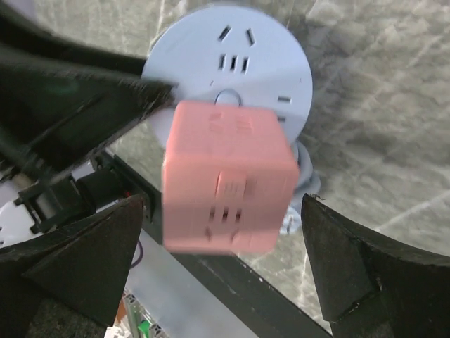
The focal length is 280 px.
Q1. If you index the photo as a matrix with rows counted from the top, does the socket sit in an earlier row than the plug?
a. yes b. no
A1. a

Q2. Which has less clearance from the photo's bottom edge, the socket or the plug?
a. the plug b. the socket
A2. a

